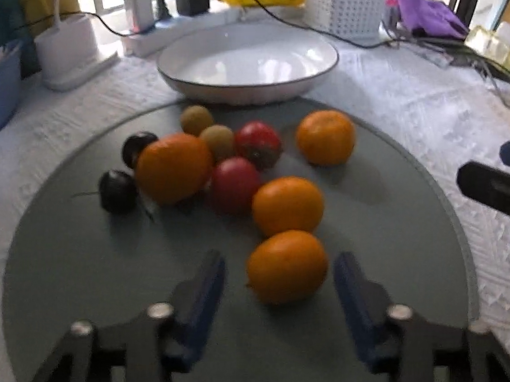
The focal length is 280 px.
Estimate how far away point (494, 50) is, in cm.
29.9
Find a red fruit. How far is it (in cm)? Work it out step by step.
Pixel: (258, 143)
Opposite edges: (240, 129), (278, 158)
Size in pixels = sqrt((278 - 240)^2 + (158 - 129)^2) = 48 px
Actual size ≈ 3.0 cm
Depth = focal length * actual size / size in pixels = 280 * 3.0 / 48 = 17.5 cm
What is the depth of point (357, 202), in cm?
17.1
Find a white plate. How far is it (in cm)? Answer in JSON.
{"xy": [233, 64], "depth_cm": 27.0}
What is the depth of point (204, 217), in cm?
15.8
